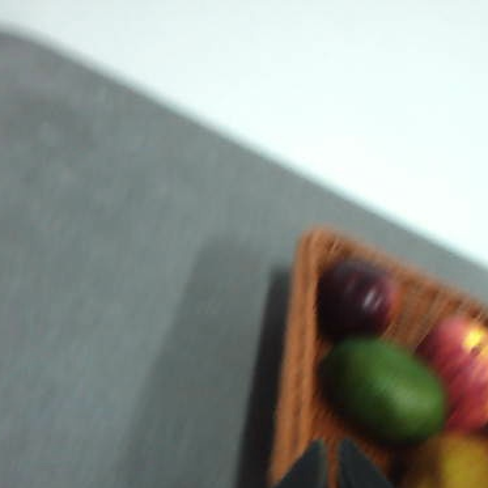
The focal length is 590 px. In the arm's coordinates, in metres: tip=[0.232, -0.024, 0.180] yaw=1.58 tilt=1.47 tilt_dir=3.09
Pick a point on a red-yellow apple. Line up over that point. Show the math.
Red-yellow apple: at (470, 370)
Spot straight below the gripper: below the image
Offset right in the image ≈ 0.134 m
Offset up in the image ≈ 0.229 m
Image right, in the arm's axes = (cos(yaw), sin(yaw)) = (cos(1.58), sin(1.58)) = (-0.009, 1.000)
Image up, in the arm's axes = (-sin(yaw), cos(yaw)) = (-1.000, -0.009)
Move = offset right × image right + offset up × image up = 0.134 × (-0.009, 1.000) + 0.229 × (-1.000, -0.009) = (-0.230, 0.132) m
Target = tip + move = (0.232, -0.024) + (-0.230, 0.132) = (0.002, 0.108) m
Distance to move = √((-0.230)² + 0.132²) = 0.265 m
Lined up already (within 0.02 m)? 0.265 ≥ 0.02, so no
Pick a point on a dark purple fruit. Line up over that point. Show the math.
Dark purple fruit: at (356, 298)
Spot straight below the gripper: below the image
Offset right in the image ≈ 0.057 m
Offset up in the image ≈ 0.275 m
Image right, in the arm's axes = (cos(yaw), sin(yaw)) = (cos(1.58), sin(1.58)) = (-0.009, 1.000)
Image up, in the arm's axes = (-sin(yaw), cos(yaw)) = (-1.000, -0.009)
Move = offset right × image right + offset up × image up = 0.057 × (-0.009, 1.000) + 0.275 × (-1.000, -0.009) = (-0.276, 0.055) m
Target = tip + move = (0.232, -0.024) + (-0.276, 0.055) = (-0.044, 0.031) m
Distance to move = √((-0.276)² + 0.055²) = 0.281 m
Lined up already (within 0.02 m)? 0.281 ≥ 0.02, so no
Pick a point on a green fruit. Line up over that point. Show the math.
Green fruit: at (383, 390)
Spot straight below the gripper: below the image
Offset right in the image ≈ 0.077 m
Offset up in the image ≈ 0.192 m
Image right, in the arm's axes = (cos(yaw), sin(yaw)) = (cos(1.58), sin(1.58)) = (-0.009, 1.000)
Image up, in the arm's axes = (-sin(yaw), cos(yaw)) = (-1.000, -0.009)
Move = offset right × image right + offset up × image up = 0.077 × (-0.009, 1.000) + 0.192 × (-1.000, -0.009) = (-0.193, 0.075) m
Target = tip + move = (0.232, -0.024) + (-0.193, 0.075) = (0.039, 0.051) m
Distance to move = √((-0.193)² + 0.075²) = 0.207 m
Lined up already (within 0.02 m)? 0.207 ≥ 0.02, so no
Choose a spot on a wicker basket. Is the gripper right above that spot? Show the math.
Wicker basket: at (297, 393)
Spot straight below the gripper: below the image
Offset right in the image ≈ 0.020 m
Offset up in the image ≈ 0.145 m
Image right, in the arm's axes = (cos(yaw), sin(yaw)) = (cos(1.58), sin(1.58)) = (-0.009, 1.000)
Image up, in the arm's axes = (-sin(yaw), cos(yaw)) = (-1.000, -0.009)
Move = offset right × image right + offset up × image up = 0.020 × (-0.009, 1.000) + 0.145 × (-1.000, -0.009) = (-0.145, 0.019) m
Target = tip + move = (0.232, -0.024) + (-0.145, 0.019) = (0.087, -0.005) m
Distance to move = √((-0.145)² + 0.019²) = 0.146 m
Lined up (within 0.02 m)? 0.146 ≥ 0.02, so no
